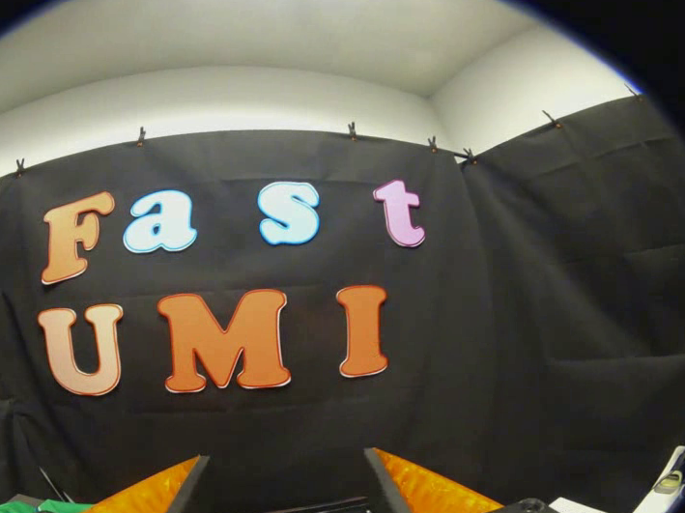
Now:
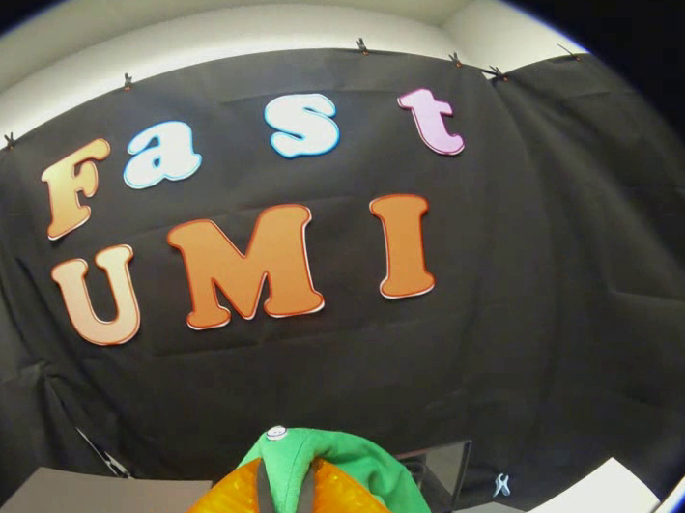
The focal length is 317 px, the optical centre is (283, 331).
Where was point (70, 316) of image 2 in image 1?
[49, 361]
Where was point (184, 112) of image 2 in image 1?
[187, 184]
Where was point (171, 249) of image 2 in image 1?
[159, 316]
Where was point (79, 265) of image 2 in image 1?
[68, 314]
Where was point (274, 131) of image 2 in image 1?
[264, 217]
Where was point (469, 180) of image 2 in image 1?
[425, 270]
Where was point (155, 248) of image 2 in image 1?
[144, 313]
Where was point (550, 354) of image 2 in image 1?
[491, 420]
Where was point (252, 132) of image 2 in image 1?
[245, 215]
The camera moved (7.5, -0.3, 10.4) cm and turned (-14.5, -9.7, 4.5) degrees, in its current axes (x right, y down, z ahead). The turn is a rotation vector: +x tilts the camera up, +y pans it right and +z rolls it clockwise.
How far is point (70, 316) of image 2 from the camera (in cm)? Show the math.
Same point in image 1: (49, 361)
Lens distortion: too large to triangulate
Depth ≈ 87.7 cm
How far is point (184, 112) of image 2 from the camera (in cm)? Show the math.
Same point in image 1: (187, 184)
Lens distortion: too large to triangulate
Depth ≈ 70.0 cm
